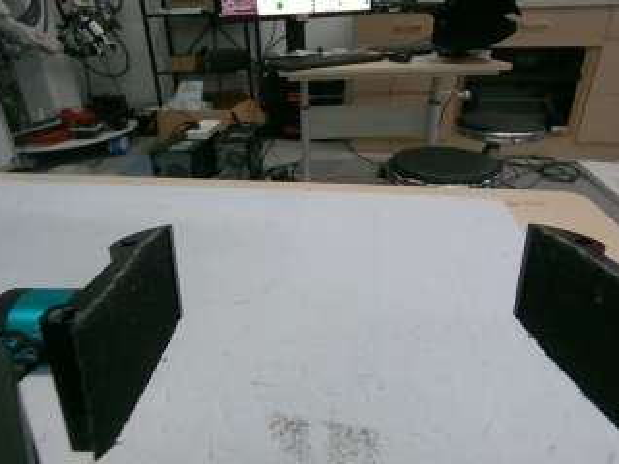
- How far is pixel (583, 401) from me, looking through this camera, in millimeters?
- 207mm
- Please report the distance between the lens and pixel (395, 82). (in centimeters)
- 247.7cm
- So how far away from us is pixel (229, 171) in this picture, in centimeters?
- 183.0cm
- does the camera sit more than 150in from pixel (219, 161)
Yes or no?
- No
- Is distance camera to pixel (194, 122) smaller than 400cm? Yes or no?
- Yes
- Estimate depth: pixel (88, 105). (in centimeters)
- 305.7cm
